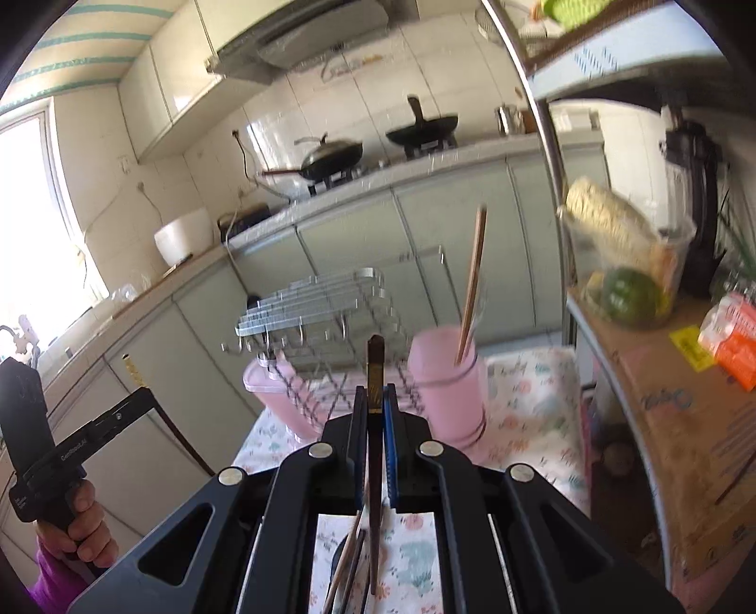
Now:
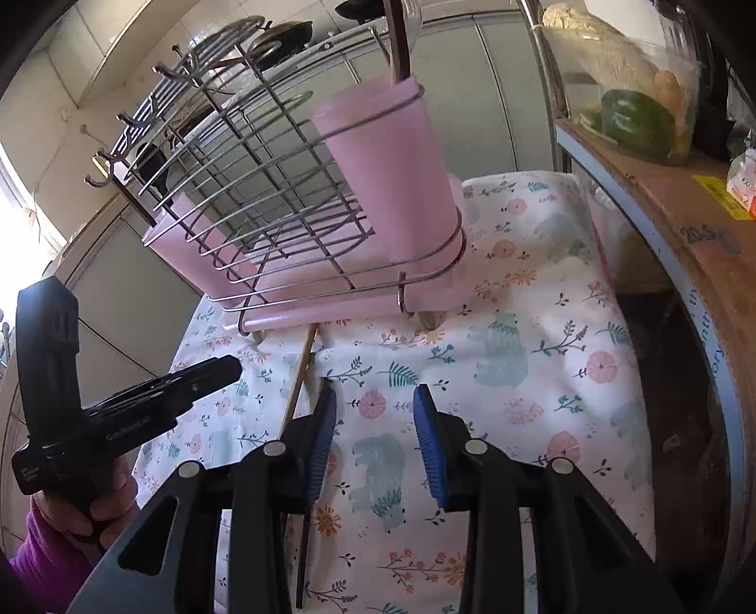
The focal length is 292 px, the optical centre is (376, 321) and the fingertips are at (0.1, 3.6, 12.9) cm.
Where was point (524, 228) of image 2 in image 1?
[526, 406]
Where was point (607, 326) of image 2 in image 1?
[569, 478]
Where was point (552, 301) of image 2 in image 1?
[536, 462]
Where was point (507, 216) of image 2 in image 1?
[516, 394]
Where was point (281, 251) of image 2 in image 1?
[346, 401]
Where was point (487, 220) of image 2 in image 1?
[502, 396]
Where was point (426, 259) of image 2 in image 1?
[460, 440]
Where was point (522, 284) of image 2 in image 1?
[518, 451]
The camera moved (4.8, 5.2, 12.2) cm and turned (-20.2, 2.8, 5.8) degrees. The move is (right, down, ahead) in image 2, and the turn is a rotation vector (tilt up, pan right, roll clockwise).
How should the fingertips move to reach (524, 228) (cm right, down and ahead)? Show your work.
Match in image 1: (526, 406)
Lens distortion: too large to triangulate
Depth ≈ 22.6 cm
Right of the camera ≈ 13.2 cm
Down from the camera ≈ -8.3 cm
Offset = (right, down, depth) − fingertips = (13.2, -8.3, 22.6) − (0.1, 3.6, 12.9) = (13.1, -11.9, 9.7) cm
Between the fingers? no
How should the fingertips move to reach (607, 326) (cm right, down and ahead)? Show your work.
Match in image 1: (569, 478)
Lens distortion: too large to triangulate
Depth ≈ 14.6 cm
Right of the camera ≈ 15.1 cm
Down from the camera ≈ 0.3 cm
Offset = (right, down, depth) − fingertips = (15.1, 0.3, 14.6) − (0.1, 3.6, 12.9) = (15.0, -3.3, 1.7) cm
Between the fingers? no
